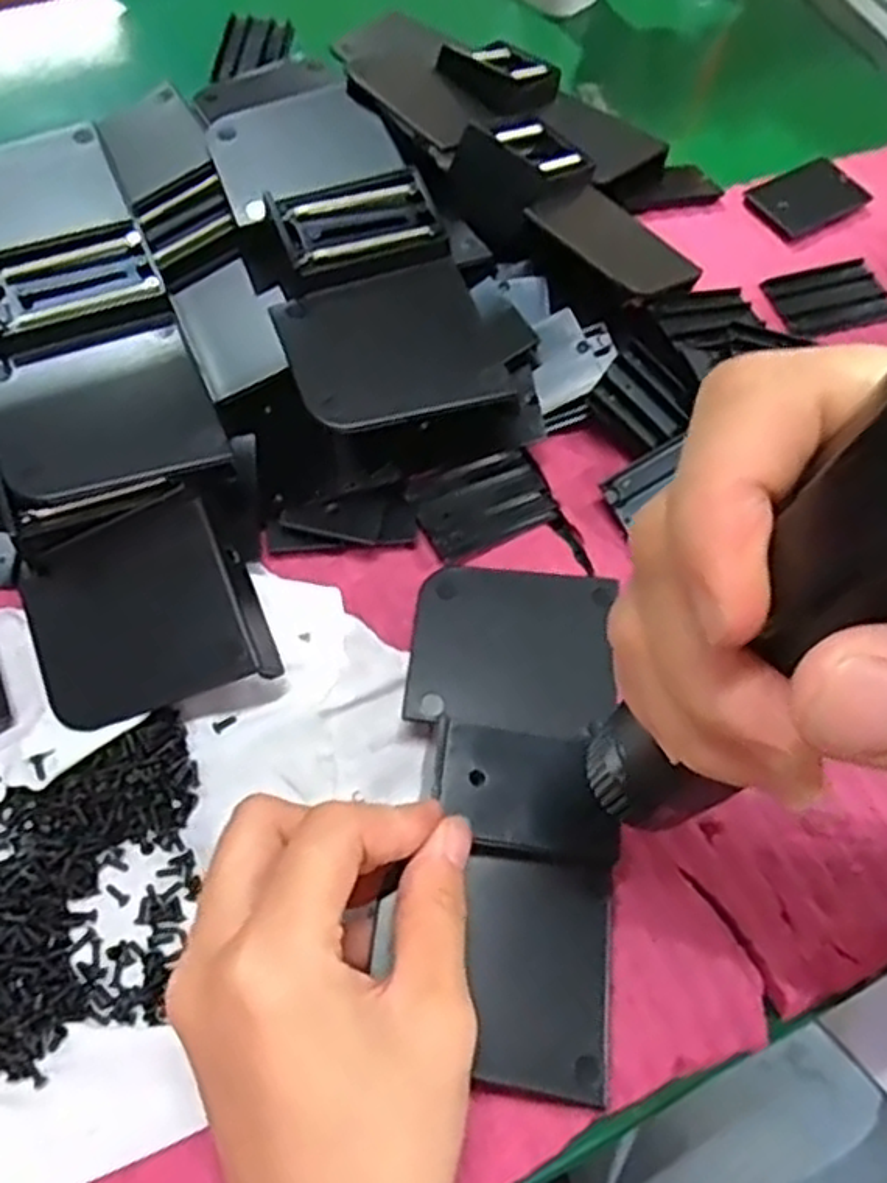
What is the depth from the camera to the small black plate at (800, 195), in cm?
45.8
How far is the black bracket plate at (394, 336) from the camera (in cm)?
33.0
